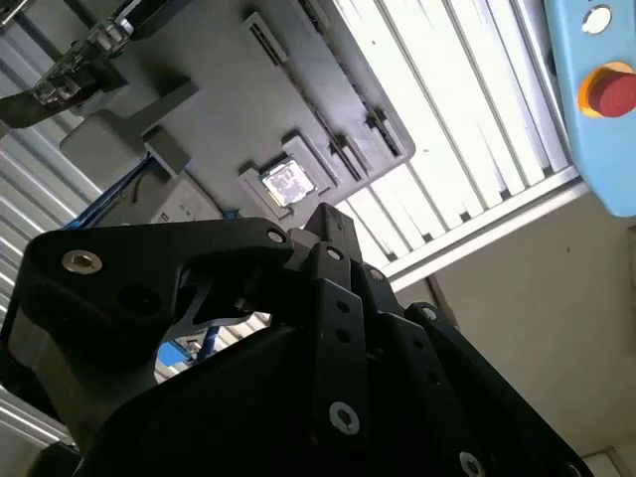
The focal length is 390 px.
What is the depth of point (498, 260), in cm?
129.5
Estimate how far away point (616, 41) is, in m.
0.26
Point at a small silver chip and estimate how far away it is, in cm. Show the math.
Position in the image: (288, 183)
Opposite edges: (276, 167), (300, 200)
Size in pixels = sqrt((300 - 276)**2 + (200 - 167)**2) = 41 px
Physical size ~ 3.4 cm
Depth = focal length * physical size / size in pixels = 390 * 3.4 / 41 = 32.3 cm
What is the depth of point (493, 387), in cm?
9.0
